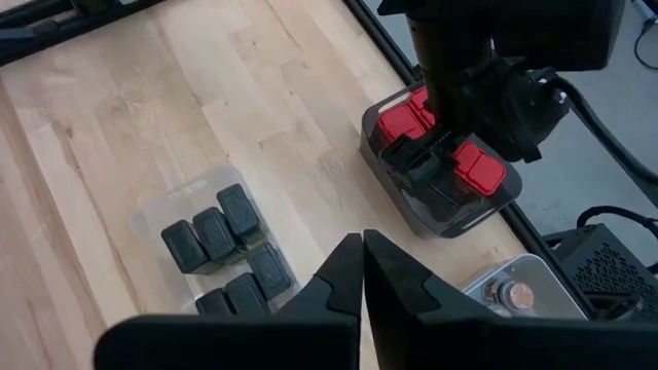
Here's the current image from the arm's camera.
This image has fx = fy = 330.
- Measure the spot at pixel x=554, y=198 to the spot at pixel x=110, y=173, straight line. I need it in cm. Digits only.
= 156
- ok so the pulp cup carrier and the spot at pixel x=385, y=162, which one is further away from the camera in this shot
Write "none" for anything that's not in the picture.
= none
